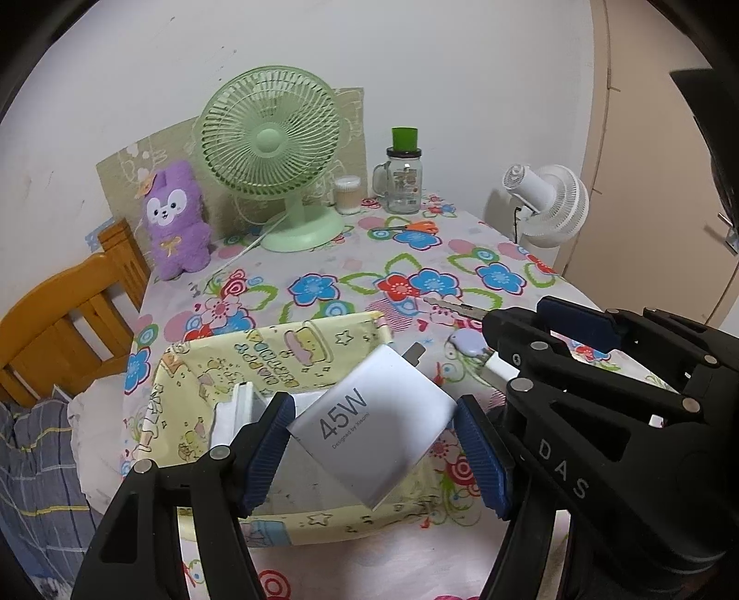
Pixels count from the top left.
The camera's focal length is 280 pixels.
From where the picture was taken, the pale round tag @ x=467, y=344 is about 31 centimetres away.
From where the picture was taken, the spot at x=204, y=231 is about 45 centimetres away.
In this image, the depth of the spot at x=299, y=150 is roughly 33 centimetres.
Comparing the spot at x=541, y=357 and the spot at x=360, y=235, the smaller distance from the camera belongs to the spot at x=541, y=357.
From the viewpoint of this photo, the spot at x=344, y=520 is 12 centimetres away.
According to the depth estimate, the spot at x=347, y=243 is 49 centimetres from the camera.
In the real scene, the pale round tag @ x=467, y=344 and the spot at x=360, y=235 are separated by 30 centimetres, point to point.
